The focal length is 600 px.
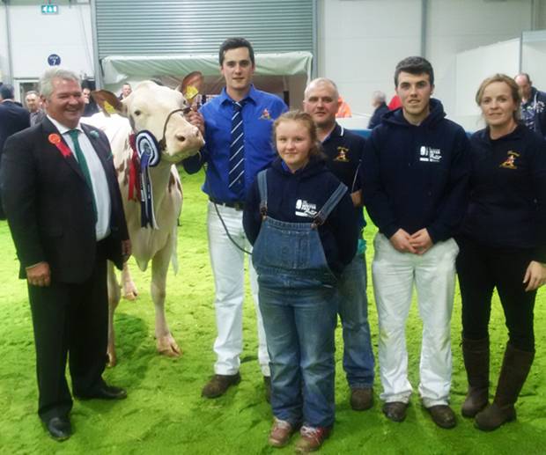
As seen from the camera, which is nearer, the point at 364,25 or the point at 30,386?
the point at 30,386

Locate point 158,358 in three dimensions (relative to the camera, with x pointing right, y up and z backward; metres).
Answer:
(-0.82, -0.94, -4.32)

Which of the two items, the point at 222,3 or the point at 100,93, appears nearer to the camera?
the point at 100,93

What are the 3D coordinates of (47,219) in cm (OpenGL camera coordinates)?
(-116, 4, -311)

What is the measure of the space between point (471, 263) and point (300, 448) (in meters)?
1.30

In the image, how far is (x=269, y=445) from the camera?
3.10 m

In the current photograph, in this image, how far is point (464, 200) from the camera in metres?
3.05

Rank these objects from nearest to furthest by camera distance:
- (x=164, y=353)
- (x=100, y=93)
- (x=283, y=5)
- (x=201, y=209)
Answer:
1. (x=100, y=93)
2. (x=164, y=353)
3. (x=201, y=209)
4. (x=283, y=5)

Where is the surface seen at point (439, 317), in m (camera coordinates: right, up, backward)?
(0.88, -0.47, -3.19)

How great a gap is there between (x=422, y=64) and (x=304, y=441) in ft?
6.48

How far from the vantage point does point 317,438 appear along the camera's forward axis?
3.05 m

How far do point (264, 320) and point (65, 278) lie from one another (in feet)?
3.52

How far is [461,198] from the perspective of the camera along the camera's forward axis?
303cm

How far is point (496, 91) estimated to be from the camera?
3.01 metres

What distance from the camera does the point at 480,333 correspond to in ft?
10.9

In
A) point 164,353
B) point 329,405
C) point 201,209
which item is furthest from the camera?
point 201,209

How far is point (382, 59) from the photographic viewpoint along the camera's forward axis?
16.5 meters

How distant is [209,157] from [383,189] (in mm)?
1076

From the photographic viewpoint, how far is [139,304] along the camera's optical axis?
5.52 metres

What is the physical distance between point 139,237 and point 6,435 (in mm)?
1472

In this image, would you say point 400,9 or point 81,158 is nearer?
point 81,158

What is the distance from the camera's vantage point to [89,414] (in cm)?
353

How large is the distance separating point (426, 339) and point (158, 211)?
1.99 metres
